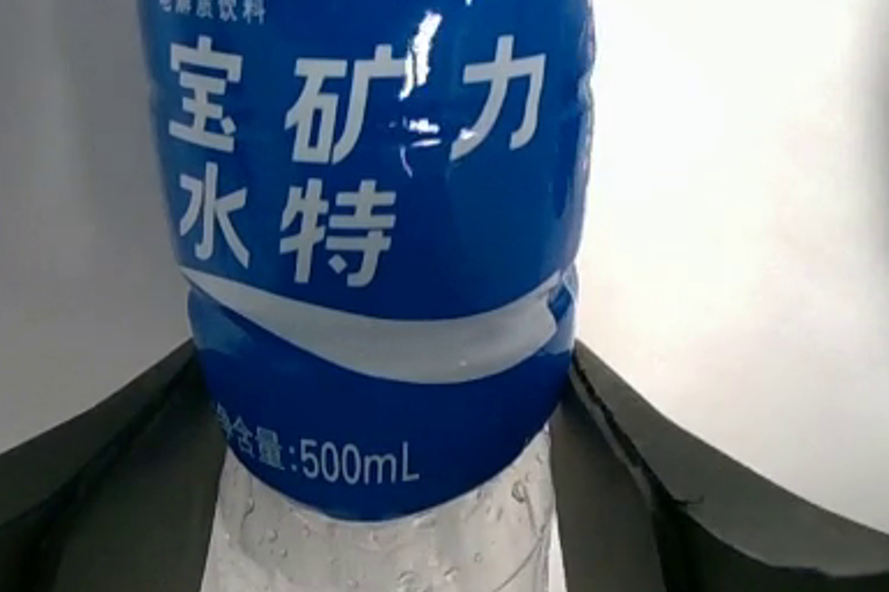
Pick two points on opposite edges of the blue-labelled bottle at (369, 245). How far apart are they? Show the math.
Actual size ≈ 4.8 cm
Edge pixels: (174, 245), (575, 245)
Apparent size = 575 - 174 = 401 px
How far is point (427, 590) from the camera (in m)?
0.127
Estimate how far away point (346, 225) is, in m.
0.095
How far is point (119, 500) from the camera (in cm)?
9.5
